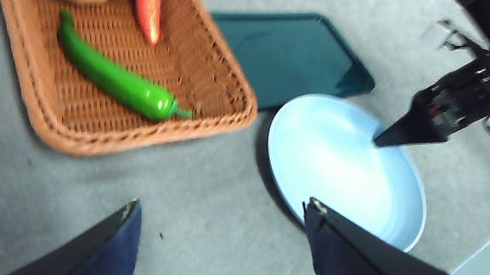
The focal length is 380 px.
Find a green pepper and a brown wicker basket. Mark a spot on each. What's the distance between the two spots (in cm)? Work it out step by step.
Green pepper: pixel (134, 91), depth ≈ 34.5 cm
Brown wicker basket: pixel (74, 116), depth ≈ 33.9 cm
Gap across the image ≈ 5.6 cm
Depth gap = 34.5 - 33.9 = 0.6 cm
Straight-line distance = sqrt(gap across the image^2 + depth gap^2) = sqrt(5.6^2 + 0.6^2) = 5.6 cm
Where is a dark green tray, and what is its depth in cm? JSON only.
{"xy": [292, 56], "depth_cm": 53.6}
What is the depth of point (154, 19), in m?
0.42
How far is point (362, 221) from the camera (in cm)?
42.0
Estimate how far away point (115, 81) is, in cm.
34.6
